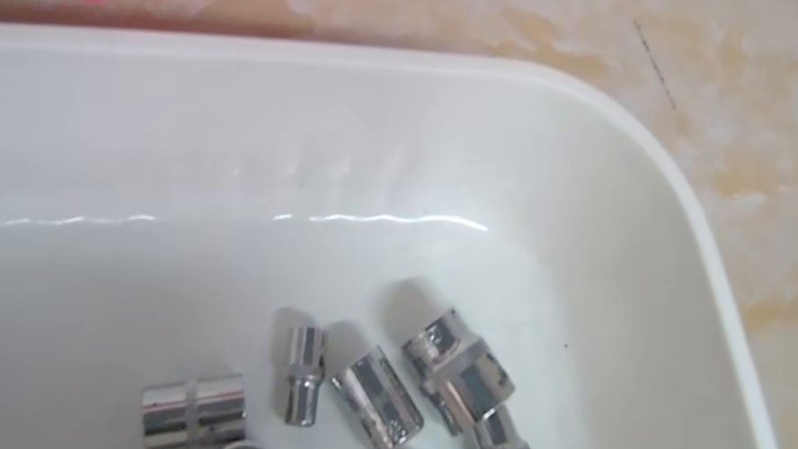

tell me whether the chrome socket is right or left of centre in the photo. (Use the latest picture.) Left
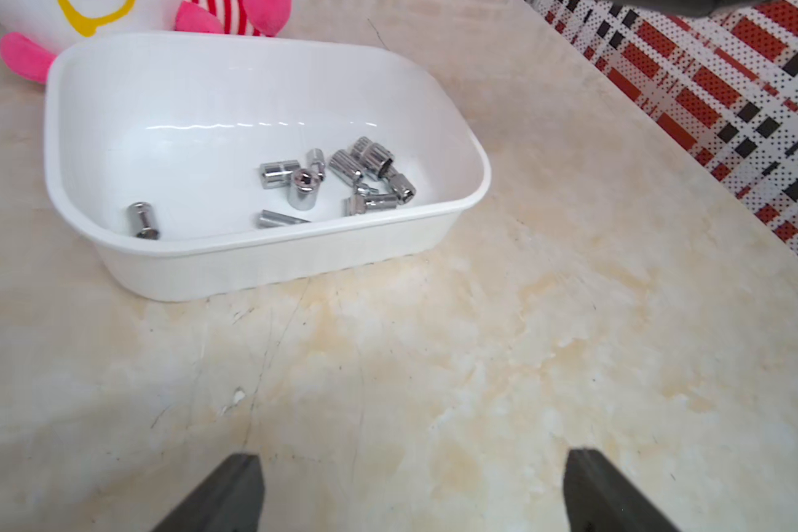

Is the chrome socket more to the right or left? Left
